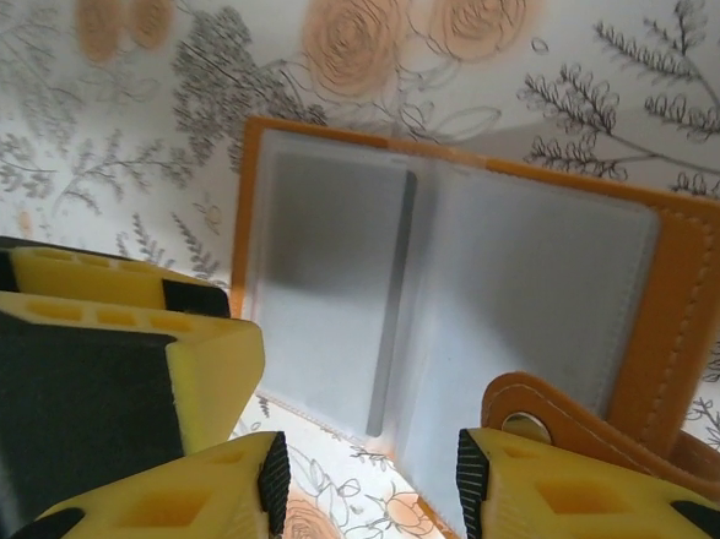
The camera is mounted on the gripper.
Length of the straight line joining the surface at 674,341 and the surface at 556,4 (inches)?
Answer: 3.4 in
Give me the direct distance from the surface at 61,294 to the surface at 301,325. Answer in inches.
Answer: 2.8 in
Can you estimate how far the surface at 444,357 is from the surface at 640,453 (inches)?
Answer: 2.5 in
